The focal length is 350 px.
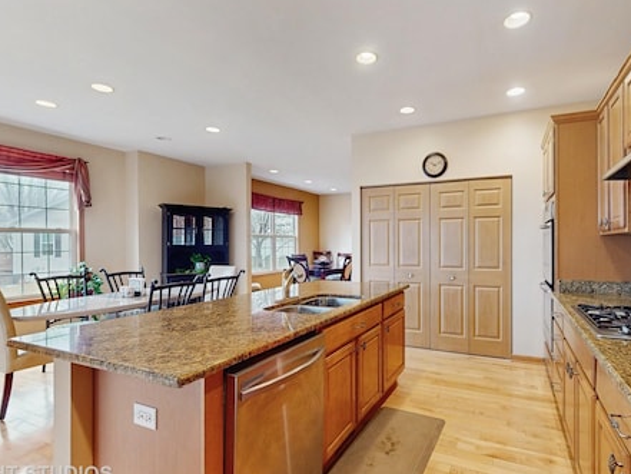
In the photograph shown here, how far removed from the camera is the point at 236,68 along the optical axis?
300 centimetres

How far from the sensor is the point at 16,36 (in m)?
2.73

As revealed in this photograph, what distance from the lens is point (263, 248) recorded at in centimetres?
859

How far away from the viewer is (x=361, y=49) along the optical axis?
256 centimetres

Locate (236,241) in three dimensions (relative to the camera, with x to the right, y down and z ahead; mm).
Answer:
(-1347, 79, 6668)

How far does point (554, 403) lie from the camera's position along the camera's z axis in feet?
8.36

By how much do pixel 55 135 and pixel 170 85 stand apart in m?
2.70

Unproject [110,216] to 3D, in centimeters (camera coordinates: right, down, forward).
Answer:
(-295, -29, 577)

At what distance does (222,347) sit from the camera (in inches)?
55.2

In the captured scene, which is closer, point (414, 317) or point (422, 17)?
point (422, 17)

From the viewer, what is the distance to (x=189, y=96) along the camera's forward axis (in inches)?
144

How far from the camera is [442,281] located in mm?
3997

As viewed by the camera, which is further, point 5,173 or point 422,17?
point 5,173

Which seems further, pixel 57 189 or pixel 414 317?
pixel 57 189

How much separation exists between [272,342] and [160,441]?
1.59ft

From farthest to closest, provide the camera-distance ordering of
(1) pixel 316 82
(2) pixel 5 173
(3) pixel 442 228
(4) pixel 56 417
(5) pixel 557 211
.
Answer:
(2) pixel 5 173 > (3) pixel 442 228 > (1) pixel 316 82 > (5) pixel 557 211 > (4) pixel 56 417

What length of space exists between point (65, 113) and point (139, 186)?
1665 mm

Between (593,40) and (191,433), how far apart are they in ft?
10.6

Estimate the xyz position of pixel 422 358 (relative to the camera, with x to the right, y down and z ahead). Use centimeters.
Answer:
(120, 134, 375)

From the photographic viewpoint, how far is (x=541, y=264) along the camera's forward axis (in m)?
3.39

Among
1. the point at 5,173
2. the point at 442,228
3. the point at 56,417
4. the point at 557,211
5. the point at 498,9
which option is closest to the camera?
the point at 56,417

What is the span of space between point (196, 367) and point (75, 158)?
526 cm

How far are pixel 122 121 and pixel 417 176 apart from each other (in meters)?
3.49
